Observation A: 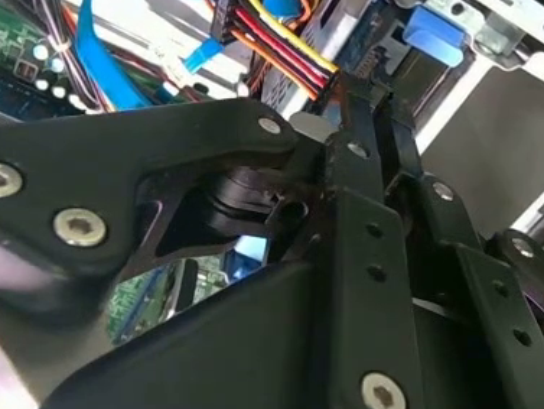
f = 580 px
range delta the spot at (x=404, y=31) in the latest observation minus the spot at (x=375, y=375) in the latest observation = 83 mm
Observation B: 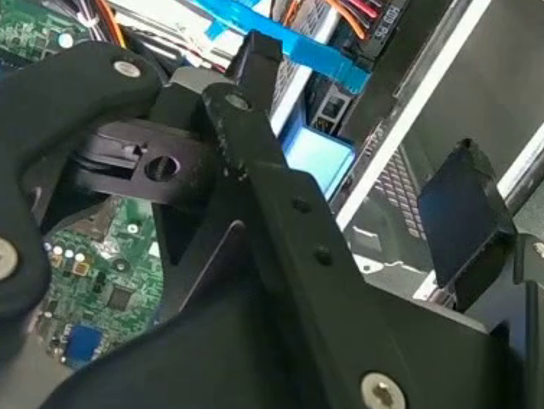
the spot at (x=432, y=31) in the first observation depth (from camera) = 146 mm
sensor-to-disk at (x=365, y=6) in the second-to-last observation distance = 158 mm
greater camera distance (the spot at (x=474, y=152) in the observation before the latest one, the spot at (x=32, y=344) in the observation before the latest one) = The spot at (x=474, y=152) in the observation before the latest one
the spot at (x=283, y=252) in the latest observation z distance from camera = 78 mm
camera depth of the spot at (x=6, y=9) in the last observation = 311 mm
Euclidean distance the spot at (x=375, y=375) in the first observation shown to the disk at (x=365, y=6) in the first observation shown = 120 mm
